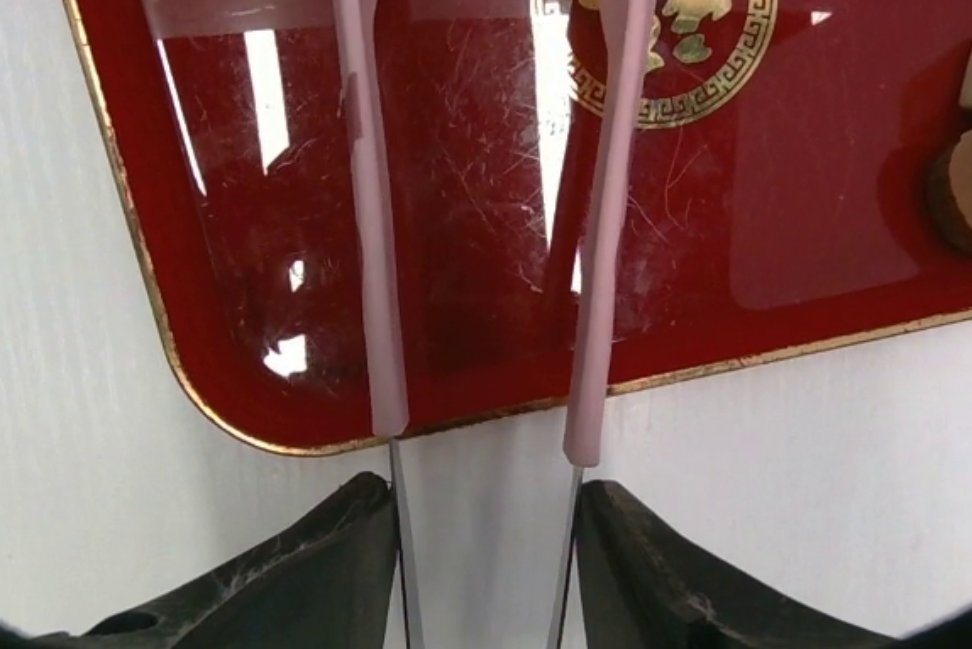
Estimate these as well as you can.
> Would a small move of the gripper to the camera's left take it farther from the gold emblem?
yes
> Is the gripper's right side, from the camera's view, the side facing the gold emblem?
yes
